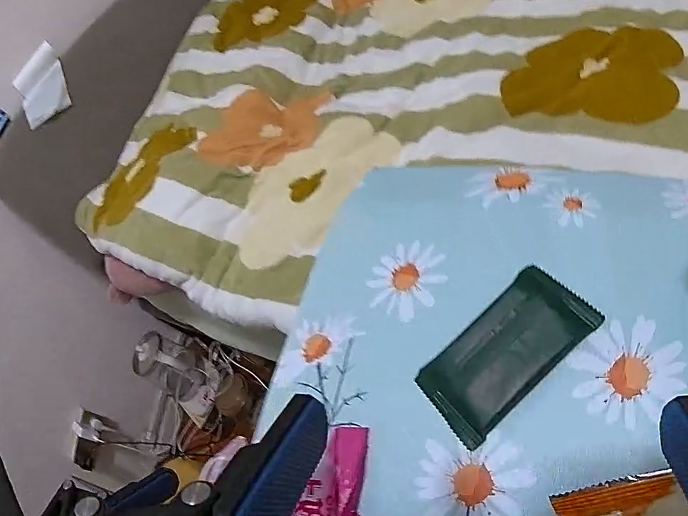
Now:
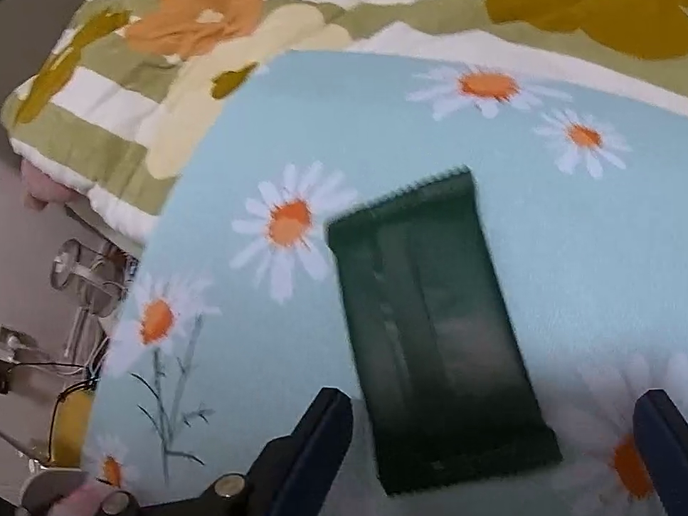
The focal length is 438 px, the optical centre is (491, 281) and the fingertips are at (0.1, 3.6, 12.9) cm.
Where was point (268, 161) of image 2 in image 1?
[383, 242]
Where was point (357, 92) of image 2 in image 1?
[433, 195]
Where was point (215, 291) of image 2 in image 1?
[360, 322]
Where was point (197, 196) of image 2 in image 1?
[337, 268]
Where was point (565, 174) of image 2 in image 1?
[563, 228]
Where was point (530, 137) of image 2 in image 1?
[542, 210]
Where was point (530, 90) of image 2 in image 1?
[538, 180]
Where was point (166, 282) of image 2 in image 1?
[321, 322]
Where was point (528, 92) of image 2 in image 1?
[537, 181]
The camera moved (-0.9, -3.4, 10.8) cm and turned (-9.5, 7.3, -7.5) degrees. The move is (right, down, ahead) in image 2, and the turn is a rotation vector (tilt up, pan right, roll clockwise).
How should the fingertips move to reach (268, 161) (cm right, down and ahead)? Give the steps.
In image 1: (383, 242)
Lens distortion: too large to triangulate
Depth by eye ≈ 15.9 cm
Right of the camera ≈ -9.2 cm
Down from the camera ≈ -5.0 cm
Offset = (right, down, depth) - fingertips = (-9.2, -5.0, 15.9) - (0.1, 3.6, 12.9) = (-9.3, -8.6, 3.0) cm
Between the fingers? no
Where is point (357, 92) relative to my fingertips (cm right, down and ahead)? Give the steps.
In image 1: (433, 195)
Lens distortion: too large to triangulate
Depth by eye ≈ 17.0 cm
Right of the camera ≈ -5.8 cm
Down from the camera ≈ -8.2 cm
Offset = (right, down, depth) - fingertips = (-5.8, -8.2, 17.0) - (0.1, 3.6, 12.9) = (-5.9, -11.8, 4.1) cm
Between the fingers? no
